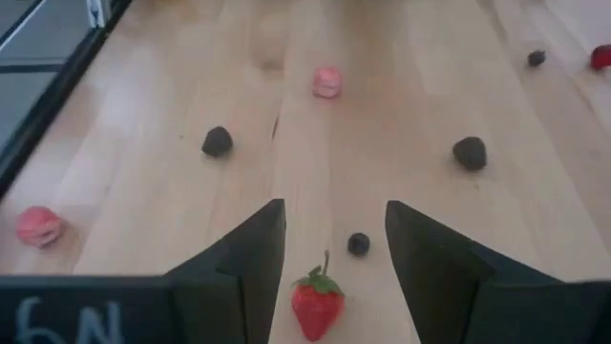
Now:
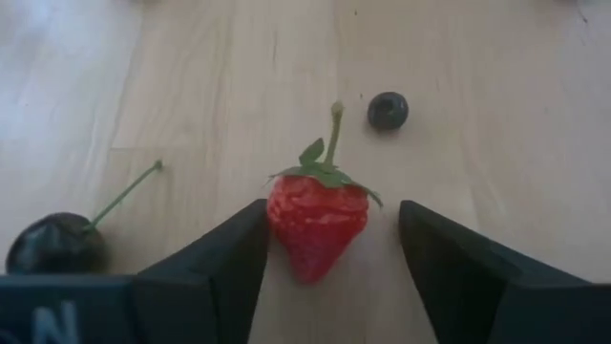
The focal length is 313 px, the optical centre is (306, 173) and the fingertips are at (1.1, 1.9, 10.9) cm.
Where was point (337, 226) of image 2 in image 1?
[324, 313]
